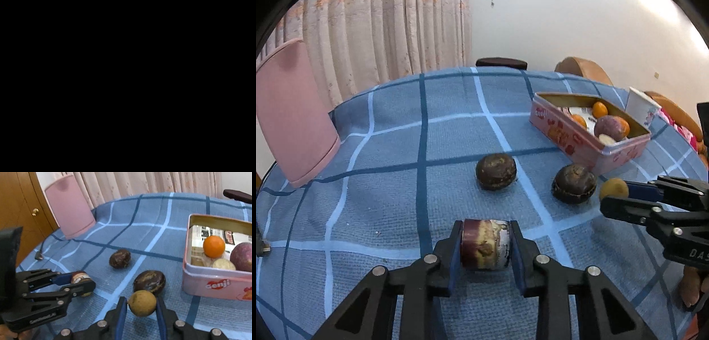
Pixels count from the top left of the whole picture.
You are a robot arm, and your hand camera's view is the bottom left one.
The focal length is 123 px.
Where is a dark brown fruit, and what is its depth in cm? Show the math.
Location: (149, 283)
Edges: (134, 279), (165, 284)
Size in the image = √((165 − 134)² + (284 − 279)²) = 31 px
Physical size ≈ 3.9 cm
Depth = focal length × physical size ÷ size in the image = 123 × 3.9 ÷ 31 = 15.5 cm
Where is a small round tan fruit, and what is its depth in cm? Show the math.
Location: (141, 300)
Edges: (133, 292), (151, 314)
Size in the image = √((151 − 133)² + (314 − 292)²) = 28 px
Physical size ≈ 2.6 cm
Depth = focal length × physical size ÷ size in the image = 123 × 2.6 ÷ 28 = 11.4 cm
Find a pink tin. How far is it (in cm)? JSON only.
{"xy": [237, 286], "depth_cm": 10.4}
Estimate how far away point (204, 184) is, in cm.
137.2
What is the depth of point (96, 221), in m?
0.438
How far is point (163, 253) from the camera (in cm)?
21.3
